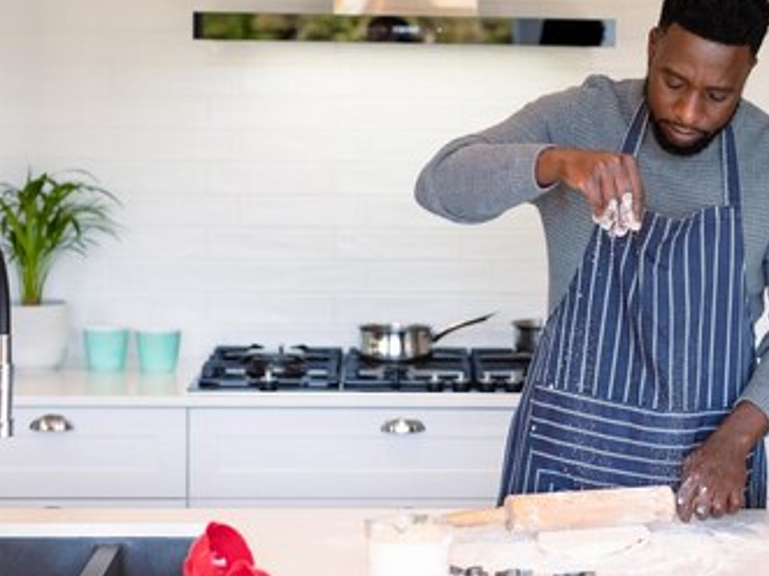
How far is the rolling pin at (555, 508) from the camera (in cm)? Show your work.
Opposite edges: (438, 520), (676, 503)
True size ≈ 31.3 cm
Size in the image = √((676 - 438)² + (520 - 503)²) = 239 px
Focal length ≈ 1900 px
Depth = focal length · true size / size in the image = 1900 · 31.3 / 239 = 248.8 cm
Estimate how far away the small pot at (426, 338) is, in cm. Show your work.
Opposite edges: (359, 328), (494, 316)
True size ≈ 31.6 cm
Size in the image = √((494 - 359)² + (328 - 316)²) = 136 px
Depth = focal length · true size / size in the image = 1900 · 31.6 / 136 = 441.5 cm
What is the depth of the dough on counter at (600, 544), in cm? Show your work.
Opposite edges: (535, 545), (650, 536)
True size ≈ 14.6 cm
Size in the image = √((650 - 535)² + (545 - 536)²) = 115 px
Depth = focal length · true size / size in the image = 1900 · 14.6 / 115 = 241.2 cm
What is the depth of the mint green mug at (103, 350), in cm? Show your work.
Opposite edges: (82, 345), (129, 345)
True size ≈ 10.7 cm
Size in the image = 129 - 82 = 47 px
Depth = focal length · true size / size in the image = 1900 · 10.7 / 47 = 432.6 cm
